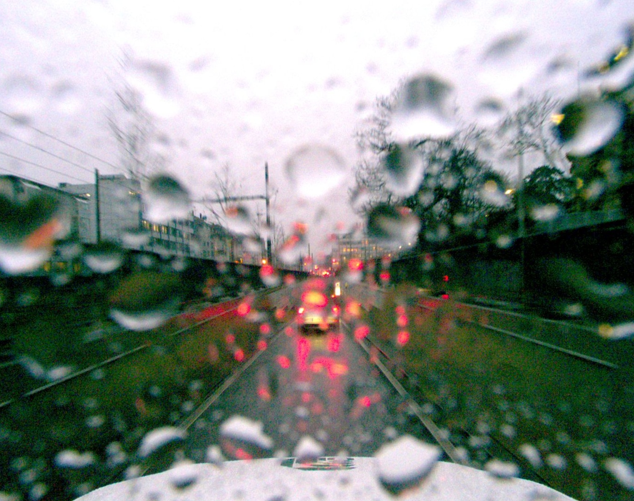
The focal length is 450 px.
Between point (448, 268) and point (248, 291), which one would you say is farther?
point (248, 291)

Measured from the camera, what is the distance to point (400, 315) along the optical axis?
14141mm

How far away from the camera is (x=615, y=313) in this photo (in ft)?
13.8

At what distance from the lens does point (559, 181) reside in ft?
122

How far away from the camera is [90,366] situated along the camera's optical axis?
4394mm

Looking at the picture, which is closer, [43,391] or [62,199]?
[43,391]

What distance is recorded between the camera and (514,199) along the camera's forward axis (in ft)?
77.4

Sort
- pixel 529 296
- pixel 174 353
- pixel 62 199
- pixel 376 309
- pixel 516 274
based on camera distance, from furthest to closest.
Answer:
pixel 62 199
pixel 376 309
pixel 174 353
pixel 516 274
pixel 529 296

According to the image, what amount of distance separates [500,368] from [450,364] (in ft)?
8.19

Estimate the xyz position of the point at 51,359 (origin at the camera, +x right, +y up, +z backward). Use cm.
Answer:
(-229, -93, -380)

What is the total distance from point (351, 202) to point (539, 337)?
52433mm

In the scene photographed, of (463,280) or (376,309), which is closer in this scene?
(463,280)

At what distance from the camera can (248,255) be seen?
54.8 m

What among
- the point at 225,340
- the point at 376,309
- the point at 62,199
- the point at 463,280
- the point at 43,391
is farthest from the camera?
the point at 62,199

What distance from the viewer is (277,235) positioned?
39.7 metres

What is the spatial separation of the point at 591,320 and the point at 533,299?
4.61 ft

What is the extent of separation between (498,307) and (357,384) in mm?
2399

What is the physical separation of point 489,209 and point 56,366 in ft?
84.0

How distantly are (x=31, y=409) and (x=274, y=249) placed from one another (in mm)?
36311

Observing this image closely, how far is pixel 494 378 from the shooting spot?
6489 millimetres

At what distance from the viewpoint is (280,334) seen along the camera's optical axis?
16.4 m

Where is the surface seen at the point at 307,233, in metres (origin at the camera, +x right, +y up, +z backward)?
(-1.23, 2.06, -59.48)

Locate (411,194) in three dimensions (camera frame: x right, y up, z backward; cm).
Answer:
(895, 515, -4298)
